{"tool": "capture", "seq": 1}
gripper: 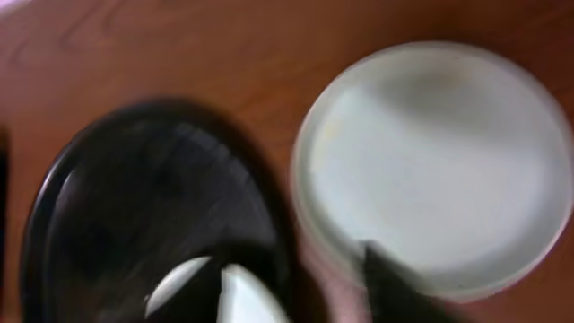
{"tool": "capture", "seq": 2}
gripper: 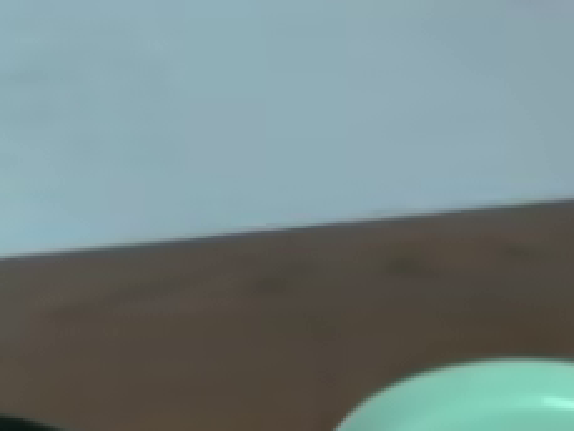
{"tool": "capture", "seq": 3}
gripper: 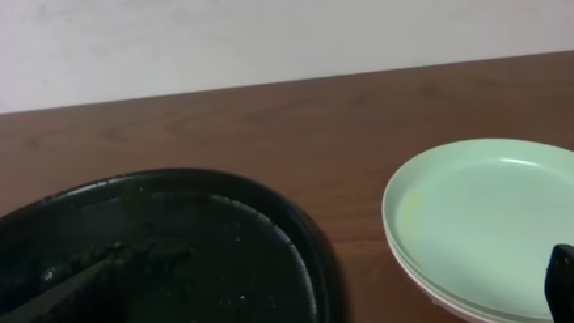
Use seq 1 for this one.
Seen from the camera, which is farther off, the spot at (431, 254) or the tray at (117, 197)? tray at (117, 197)
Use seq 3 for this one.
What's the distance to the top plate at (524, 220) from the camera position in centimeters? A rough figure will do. 31
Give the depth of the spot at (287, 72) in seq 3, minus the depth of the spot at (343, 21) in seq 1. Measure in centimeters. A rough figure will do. 33
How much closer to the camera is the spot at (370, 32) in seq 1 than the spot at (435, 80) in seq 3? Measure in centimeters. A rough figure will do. 28
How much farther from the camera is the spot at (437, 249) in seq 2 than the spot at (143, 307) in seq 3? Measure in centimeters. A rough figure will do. 25
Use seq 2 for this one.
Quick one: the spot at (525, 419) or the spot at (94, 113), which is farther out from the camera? spot at (94, 113)
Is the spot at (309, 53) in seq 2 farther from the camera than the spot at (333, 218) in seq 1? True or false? True
